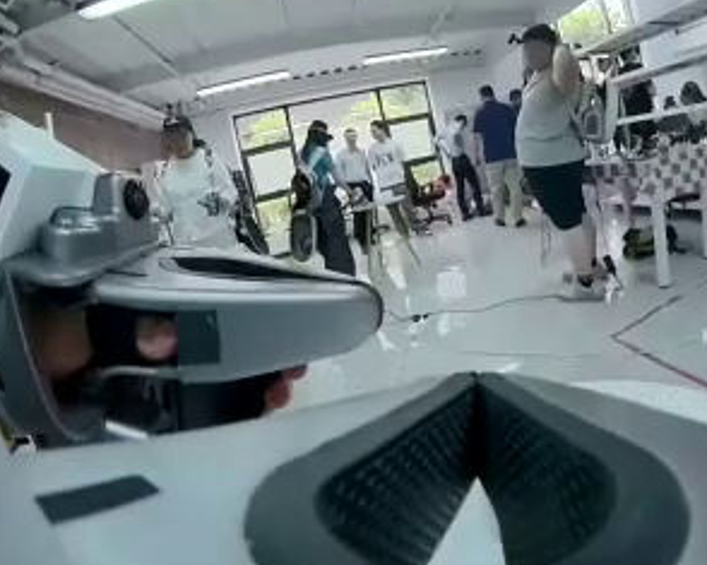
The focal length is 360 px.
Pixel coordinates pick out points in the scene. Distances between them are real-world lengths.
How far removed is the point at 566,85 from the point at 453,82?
342.7cm

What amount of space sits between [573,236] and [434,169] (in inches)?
129.71

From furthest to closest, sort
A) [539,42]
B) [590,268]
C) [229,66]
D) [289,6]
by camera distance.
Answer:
1. [229,66]
2. [289,6]
3. [590,268]
4. [539,42]

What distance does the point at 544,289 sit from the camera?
2123 millimetres

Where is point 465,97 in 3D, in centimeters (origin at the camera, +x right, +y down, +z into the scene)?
(143.3, -254.0, 441.8)

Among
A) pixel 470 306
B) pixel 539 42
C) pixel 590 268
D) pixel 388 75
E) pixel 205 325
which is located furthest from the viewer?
pixel 388 75

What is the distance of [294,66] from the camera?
14.003ft

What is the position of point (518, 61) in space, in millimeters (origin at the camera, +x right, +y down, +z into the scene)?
(2070, -2958, 3918)

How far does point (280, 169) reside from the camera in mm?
4970

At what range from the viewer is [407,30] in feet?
11.872

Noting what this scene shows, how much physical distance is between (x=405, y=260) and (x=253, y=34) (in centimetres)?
297.8

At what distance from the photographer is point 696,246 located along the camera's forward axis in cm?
173.0

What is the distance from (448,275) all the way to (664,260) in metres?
1.752

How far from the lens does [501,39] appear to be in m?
3.923

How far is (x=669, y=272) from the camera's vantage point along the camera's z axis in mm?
1626

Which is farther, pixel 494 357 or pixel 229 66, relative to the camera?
pixel 229 66

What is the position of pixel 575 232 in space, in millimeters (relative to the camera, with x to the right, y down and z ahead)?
(1209, -241, 1743)

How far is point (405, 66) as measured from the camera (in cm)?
433.6

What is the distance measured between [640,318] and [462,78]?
417.8cm

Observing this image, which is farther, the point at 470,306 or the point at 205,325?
the point at 470,306

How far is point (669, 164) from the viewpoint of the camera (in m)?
1.337

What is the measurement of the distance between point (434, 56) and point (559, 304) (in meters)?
3.960

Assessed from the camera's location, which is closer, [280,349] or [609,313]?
[280,349]
